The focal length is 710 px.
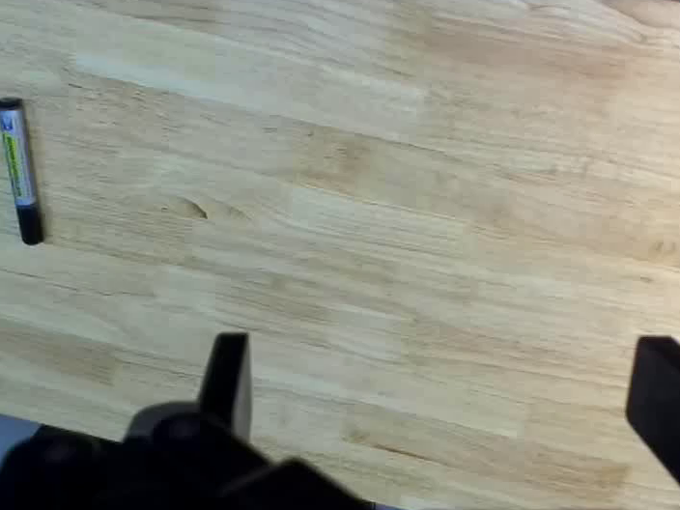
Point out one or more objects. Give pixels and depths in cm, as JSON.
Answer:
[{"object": "marker", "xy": [19, 170], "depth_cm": 59.2}]

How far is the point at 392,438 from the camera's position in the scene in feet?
2.270

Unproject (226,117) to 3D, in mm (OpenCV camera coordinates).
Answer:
(-92, -111, 572)

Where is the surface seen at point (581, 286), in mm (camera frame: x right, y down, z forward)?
(203, 27, 605)

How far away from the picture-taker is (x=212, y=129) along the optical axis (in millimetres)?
577

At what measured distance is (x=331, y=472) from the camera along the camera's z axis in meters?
0.718

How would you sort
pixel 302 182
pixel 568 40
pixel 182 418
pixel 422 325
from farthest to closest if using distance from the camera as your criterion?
pixel 422 325, pixel 302 182, pixel 568 40, pixel 182 418

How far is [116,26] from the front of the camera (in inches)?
21.65

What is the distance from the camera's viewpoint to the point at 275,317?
64.7 centimetres

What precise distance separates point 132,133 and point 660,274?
17.74 inches

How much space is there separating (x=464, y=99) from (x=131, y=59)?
262 mm

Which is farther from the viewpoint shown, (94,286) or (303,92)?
(94,286)

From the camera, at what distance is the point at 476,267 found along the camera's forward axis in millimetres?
606

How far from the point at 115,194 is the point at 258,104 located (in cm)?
15.3

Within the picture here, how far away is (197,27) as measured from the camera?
544mm

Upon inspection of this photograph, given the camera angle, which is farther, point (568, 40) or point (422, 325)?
point (422, 325)

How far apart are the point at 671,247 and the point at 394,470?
13.11 inches

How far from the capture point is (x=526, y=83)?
0.539 meters
